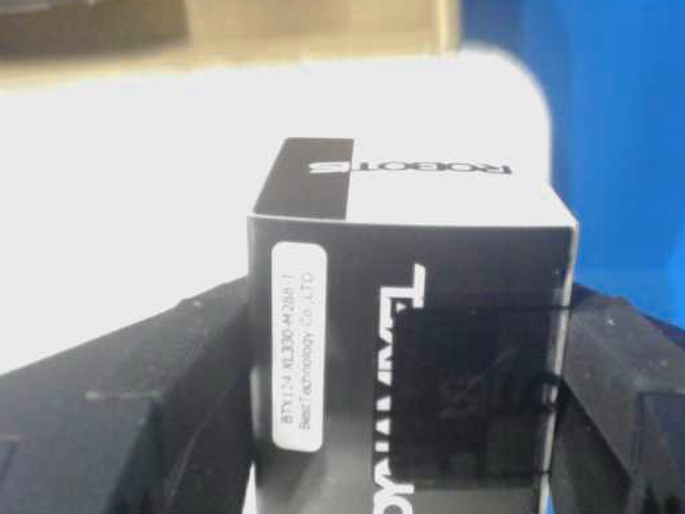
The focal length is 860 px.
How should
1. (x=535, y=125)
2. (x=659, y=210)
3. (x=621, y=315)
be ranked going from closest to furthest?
(x=621, y=315) < (x=535, y=125) < (x=659, y=210)

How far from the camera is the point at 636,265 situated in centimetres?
34.0

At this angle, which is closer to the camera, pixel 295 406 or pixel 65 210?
pixel 295 406

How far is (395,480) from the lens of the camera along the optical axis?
131 millimetres

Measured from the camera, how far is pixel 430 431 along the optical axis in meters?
0.128

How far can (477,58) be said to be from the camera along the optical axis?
0.917ft

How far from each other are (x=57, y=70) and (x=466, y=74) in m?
0.153

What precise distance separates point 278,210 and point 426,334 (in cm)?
2.7

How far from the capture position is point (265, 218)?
0.119m

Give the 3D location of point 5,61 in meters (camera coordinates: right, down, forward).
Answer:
(-0.125, -0.073, 0.324)

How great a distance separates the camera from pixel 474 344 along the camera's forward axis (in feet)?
0.402

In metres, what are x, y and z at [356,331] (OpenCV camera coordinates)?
(0.002, 0.011, 0.123)

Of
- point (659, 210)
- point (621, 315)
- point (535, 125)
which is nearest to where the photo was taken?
point (621, 315)

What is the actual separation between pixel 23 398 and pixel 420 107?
0.252m

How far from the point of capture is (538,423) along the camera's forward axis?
127 mm

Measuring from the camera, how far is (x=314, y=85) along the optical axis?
31.6cm

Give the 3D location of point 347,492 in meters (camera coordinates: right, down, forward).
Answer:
(0.001, 0.036, 0.132)

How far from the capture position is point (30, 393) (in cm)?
9.0

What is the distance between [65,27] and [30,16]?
13mm

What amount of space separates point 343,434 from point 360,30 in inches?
8.52

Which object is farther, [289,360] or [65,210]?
[65,210]

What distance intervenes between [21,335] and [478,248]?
295 millimetres
